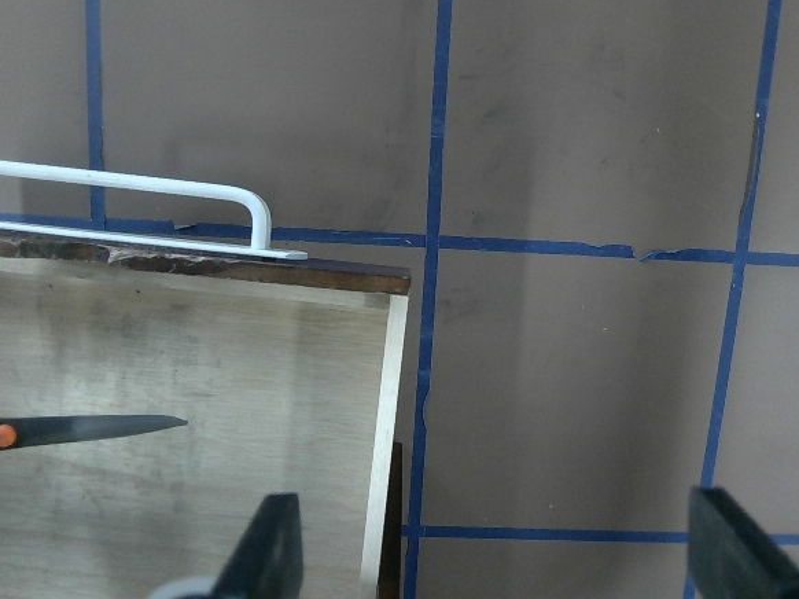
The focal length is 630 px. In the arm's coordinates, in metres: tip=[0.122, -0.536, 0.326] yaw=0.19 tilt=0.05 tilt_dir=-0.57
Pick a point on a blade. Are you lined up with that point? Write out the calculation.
Blade: pixel (44, 430)
Going straight down, the gripper lands at: (444, 292)
Gap right in the image ≈ -0.194 m
Gap up in the image ≈ -0.031 m
Image right, in the arm's axes = (cos(yaw), sin(yaw)) = (cos(0.19), sin(0.19)) = (0.982, 0.189)
Image up, in the arm's axes = (-sin(yaw), cos(yaw)) = (-0.189, 0.982)
Move = gap right × image right + gap up × image up = -0.194 × (0.982, 0.189) + (-0.031) × (-0.189, 0.982) = (-0.185, -0.067) m
Target = tip + move = (0.122, -0.536) + (-0.185, -0.067) = (-0.063, -0.603) m
Distance to move = √((-0.185)² + (-0.067)²) = 0.197 m
Lined up (within 0.02 m)? 0.197 ≥ 0.02, so no
